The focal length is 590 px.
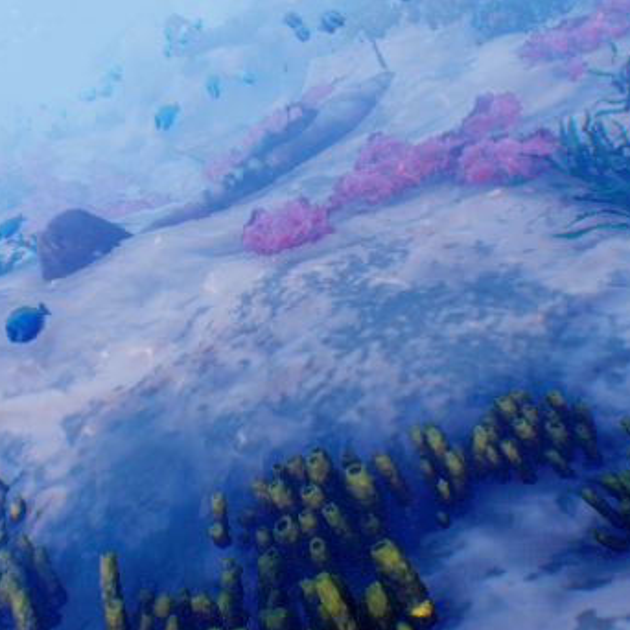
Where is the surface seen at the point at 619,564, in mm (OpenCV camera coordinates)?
(1757, 1443, 3871)

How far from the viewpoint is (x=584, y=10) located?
12896mm

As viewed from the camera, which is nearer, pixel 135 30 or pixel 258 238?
pixel 258 238

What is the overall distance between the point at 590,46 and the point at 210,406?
9.69 metres

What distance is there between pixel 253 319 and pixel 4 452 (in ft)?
11.9

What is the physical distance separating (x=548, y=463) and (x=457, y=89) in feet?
33.2

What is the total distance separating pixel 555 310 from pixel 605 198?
2.24 m

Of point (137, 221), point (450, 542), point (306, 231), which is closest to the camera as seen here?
point (450, 542)

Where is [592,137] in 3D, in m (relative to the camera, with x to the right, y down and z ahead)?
(3.61, -2.39, 8.12)

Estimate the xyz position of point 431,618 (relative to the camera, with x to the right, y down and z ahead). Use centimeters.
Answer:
(66, 176, 376)

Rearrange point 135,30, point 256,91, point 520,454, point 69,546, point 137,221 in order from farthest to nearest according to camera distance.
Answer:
point 135,30 → point 256,91 → point 137,221 → point 69,546 → point 520,454

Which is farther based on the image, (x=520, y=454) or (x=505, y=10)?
(x=505, y=10)

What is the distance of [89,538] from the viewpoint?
6.00m

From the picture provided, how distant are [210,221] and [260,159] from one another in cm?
254

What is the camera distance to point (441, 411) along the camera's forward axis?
6078 mm

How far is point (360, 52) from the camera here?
1773 centimetres

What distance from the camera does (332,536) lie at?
5014mm

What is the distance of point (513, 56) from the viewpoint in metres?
12.9

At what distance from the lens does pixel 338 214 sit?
9867 millimetres

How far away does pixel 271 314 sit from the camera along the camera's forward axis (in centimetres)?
792

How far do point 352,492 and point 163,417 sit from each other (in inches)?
120

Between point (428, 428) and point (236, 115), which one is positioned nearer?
point (428, 428)

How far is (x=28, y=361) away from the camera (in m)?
8.35
